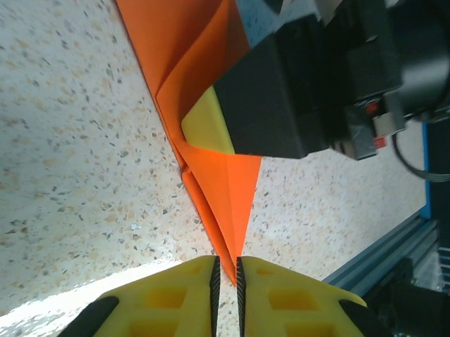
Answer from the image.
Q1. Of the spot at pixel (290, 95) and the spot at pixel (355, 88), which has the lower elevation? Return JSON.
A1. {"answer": "spot at pixel (290, 95)"}

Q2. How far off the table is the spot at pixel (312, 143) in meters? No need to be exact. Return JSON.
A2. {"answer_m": 0.07}

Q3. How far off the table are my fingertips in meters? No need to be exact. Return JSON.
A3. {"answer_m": 0.07}

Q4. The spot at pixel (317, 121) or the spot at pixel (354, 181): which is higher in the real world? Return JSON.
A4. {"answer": "spot at pixel (317, 121)"}

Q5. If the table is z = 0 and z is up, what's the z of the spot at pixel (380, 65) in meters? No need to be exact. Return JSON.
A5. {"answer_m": 0.10}

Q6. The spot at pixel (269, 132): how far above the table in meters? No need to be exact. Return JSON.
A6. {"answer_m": 0.06}

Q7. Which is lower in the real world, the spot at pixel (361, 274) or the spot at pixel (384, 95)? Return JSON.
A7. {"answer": "spot at pixel (361, 274)"}

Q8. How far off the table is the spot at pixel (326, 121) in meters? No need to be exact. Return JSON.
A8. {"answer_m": 0.07}

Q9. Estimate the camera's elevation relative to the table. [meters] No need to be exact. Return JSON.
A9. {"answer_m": 0.14}

